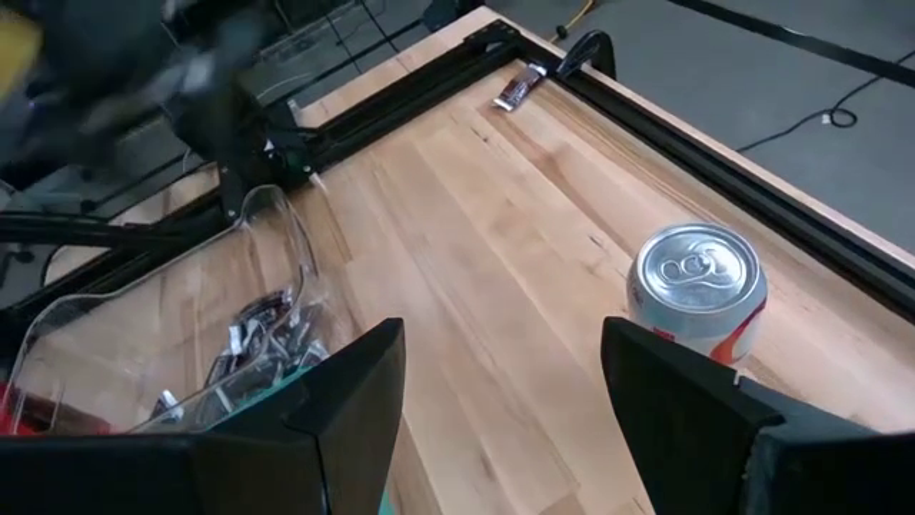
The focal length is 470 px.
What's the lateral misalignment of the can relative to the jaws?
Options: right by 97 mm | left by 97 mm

right by 97 mm

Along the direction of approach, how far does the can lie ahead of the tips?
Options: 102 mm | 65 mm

102 mm

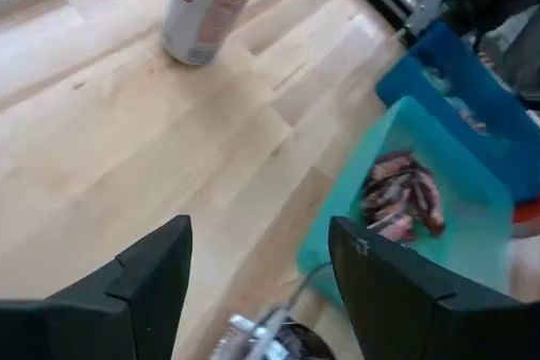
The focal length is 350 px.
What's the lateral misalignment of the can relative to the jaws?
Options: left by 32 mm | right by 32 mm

left by 32 mm

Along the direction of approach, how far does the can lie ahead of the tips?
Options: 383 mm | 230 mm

230 mm

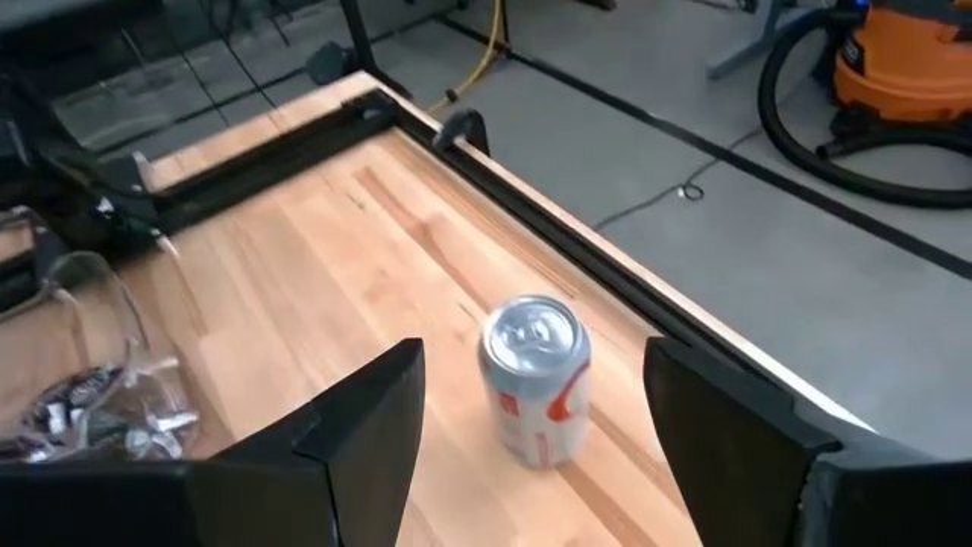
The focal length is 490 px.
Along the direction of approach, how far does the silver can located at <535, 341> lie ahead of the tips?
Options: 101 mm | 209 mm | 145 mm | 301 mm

145 mm

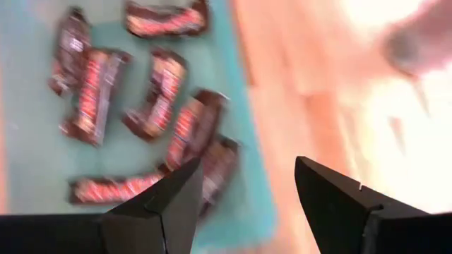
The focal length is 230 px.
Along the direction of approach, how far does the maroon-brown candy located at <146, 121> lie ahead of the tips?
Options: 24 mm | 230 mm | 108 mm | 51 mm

108 mm

